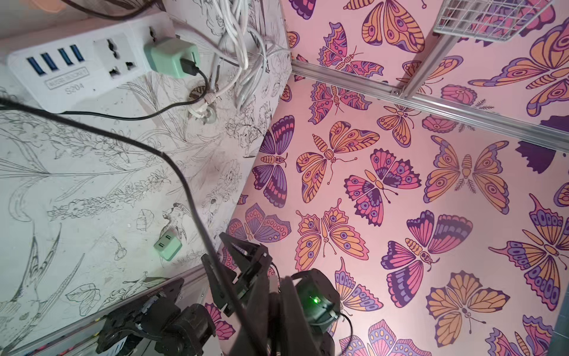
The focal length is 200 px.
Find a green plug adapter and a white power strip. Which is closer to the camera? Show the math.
Green plug adapter: at (169, 245), depth ~ 40.7 cm
White power strip: at (70, 62), depth ~ 17.6 cm
Compare the depths: 17.6 < 40.7
Closer: white power strip
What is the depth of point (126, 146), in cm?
28.1
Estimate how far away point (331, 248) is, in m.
0.671
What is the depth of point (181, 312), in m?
0.435
